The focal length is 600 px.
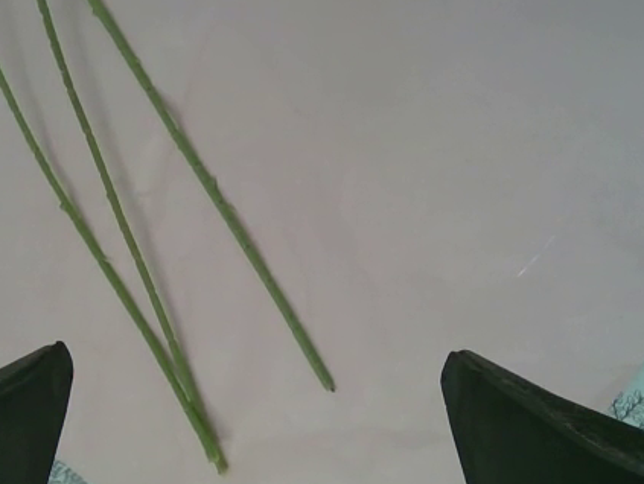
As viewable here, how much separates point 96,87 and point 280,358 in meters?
0.192

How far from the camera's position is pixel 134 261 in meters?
0.353

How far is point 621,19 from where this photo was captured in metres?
0.257

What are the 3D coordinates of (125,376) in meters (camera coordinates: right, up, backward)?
(-0.129, -0.089, -0.379)

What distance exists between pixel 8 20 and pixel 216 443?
0.294 m

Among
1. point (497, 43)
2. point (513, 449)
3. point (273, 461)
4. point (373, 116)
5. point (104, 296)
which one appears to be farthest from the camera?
point (104, 296)

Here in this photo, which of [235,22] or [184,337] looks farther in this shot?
[184,337]

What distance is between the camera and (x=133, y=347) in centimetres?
37.3

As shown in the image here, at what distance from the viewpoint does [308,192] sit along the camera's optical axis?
1.030 feet

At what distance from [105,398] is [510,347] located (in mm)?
261

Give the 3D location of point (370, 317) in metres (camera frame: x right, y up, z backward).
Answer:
(0.025, -0.039, -0.313)

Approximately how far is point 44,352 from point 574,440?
0.107 metres

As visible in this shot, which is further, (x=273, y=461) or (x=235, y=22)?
(x=273, y=461)

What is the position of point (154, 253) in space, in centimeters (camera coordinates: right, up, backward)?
(-10.1, -0.7, -35.5)

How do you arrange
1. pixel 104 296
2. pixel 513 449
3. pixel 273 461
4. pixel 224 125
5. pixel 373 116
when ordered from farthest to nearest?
pixel 104 296 > pixel 273 461 > pixel 224 125 > pixel 373 116 > pixel 513 449

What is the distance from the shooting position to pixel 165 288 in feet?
1.168

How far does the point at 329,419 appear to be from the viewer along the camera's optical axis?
0.331m

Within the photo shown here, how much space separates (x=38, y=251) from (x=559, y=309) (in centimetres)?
31.8

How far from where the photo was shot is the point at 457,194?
289 millimetres

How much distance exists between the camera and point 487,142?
0.921ft

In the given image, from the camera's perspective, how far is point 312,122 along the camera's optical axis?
0.307 meters

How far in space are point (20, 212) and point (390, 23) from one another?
26.7 centimetres

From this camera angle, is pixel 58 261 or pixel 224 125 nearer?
pixel 224 125
